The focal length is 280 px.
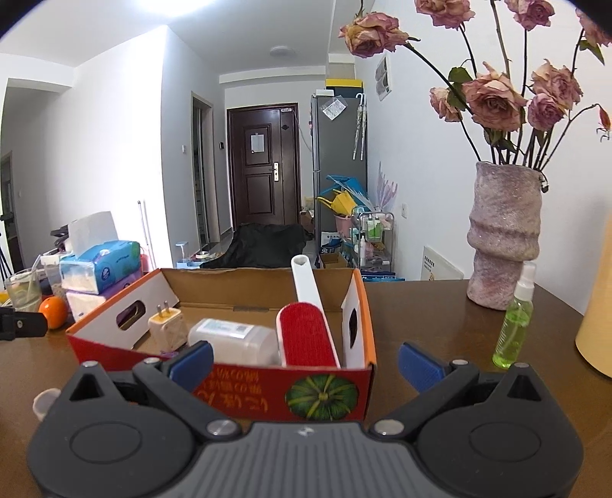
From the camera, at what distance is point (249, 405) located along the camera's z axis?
0.729 ft

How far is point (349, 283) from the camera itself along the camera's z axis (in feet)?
1.34

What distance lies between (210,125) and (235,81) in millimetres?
1003

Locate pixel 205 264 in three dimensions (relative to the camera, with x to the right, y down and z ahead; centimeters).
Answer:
(-57.6, -7.1, 154.2)

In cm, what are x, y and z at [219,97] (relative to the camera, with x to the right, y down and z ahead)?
(-137.3, -280.7, 366.5)

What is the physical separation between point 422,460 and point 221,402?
0.718ft

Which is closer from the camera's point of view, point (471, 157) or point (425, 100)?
point (471, 157)

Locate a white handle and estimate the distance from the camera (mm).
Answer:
(307,281), 360 mm

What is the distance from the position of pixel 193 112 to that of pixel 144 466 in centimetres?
392.1

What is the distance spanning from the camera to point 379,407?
0.24m

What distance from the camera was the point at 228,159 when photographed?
4256mm

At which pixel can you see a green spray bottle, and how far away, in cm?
(515, 318), 24.9 cm

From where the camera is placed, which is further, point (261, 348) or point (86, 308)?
point (86, 308)

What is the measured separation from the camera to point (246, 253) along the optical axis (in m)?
1.70

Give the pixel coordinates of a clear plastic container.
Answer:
[233,339]

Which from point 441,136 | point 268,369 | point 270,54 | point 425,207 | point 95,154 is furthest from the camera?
point 270,54

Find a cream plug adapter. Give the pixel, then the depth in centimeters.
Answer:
[166,326], 30.3 centimeters

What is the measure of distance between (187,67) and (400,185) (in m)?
2.84

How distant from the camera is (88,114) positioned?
1985 millimetres

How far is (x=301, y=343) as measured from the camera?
270 millimetres

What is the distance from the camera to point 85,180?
2.24 metres
